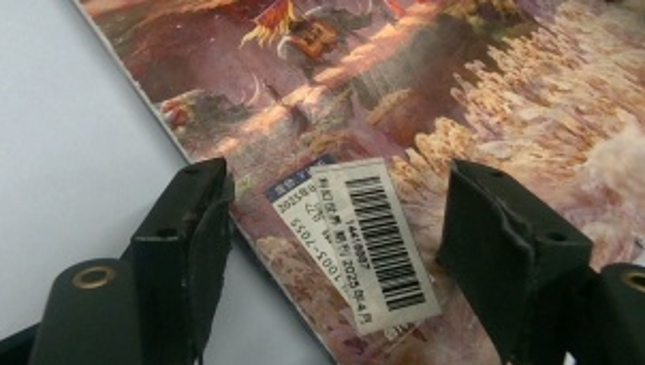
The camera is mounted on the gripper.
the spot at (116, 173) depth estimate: 11.3cm
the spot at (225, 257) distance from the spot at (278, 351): 2.3cm
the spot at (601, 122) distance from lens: 14.5cm
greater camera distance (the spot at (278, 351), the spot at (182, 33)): the spot at (182, 33)
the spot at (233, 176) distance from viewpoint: 11.7cm
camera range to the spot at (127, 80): 12.6cm
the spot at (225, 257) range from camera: 10.3cm
